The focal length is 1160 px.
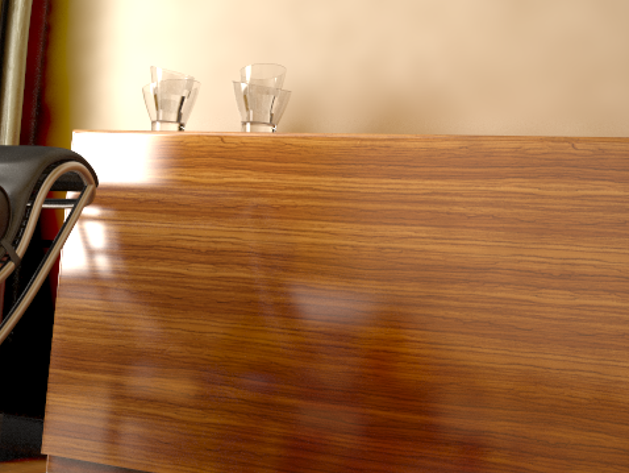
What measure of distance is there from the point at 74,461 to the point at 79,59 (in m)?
1.24

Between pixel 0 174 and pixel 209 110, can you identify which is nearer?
pixel 0 174

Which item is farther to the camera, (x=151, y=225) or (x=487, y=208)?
(x=151, y=225)

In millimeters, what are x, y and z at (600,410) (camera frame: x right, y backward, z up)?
(569, -2449, -339)

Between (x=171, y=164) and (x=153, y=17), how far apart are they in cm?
75

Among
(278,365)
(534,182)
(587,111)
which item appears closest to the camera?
(534,182)

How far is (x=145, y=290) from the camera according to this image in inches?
113

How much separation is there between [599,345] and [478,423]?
0.30 meters

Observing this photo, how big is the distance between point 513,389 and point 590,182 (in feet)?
1.50

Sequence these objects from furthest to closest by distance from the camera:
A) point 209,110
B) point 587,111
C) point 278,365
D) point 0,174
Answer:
1. point 209,110
2. point 587,111
3. point 278,365
4. point 0,174

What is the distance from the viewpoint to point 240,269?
9.12 ft

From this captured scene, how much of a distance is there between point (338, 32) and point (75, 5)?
2.96ft

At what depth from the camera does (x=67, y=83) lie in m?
3.54

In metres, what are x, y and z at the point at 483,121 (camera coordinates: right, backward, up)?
(0.44, -3.02, 0.30)

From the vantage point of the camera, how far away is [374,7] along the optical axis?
3.16m

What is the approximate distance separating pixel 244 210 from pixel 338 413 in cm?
51

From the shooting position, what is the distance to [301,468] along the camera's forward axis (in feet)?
8.83

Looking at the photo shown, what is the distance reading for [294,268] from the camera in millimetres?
2726

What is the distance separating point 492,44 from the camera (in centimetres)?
302

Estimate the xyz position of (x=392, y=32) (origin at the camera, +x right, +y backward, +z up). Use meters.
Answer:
(0.21, -3.13, 0.55)

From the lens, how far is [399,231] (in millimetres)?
2632

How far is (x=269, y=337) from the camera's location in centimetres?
274
